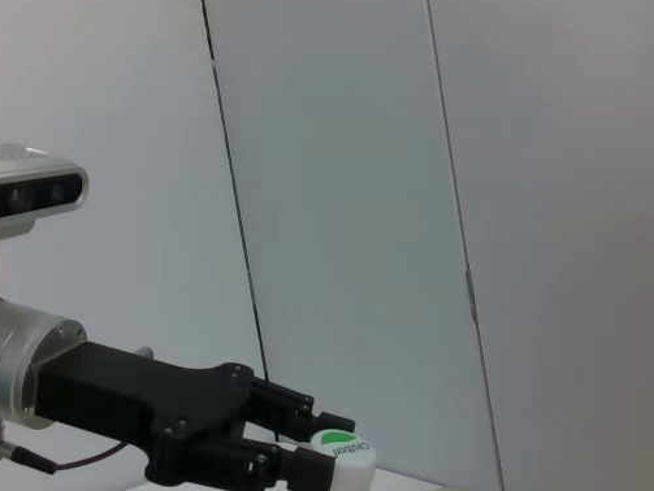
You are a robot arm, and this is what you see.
The additional distance from the camera to point (399, 292), beyond point (196, 477), is 41.8 centimeters.
Judging by eye, point (507, 365) is 67.5 centimeters from the camera.
The distance from the camera to point (438, 444) exceeds that to point (592, 4) by 21.5 centimeters.
In camera coordinates, point (557, 38) has a depth of 58.0 centimeters.
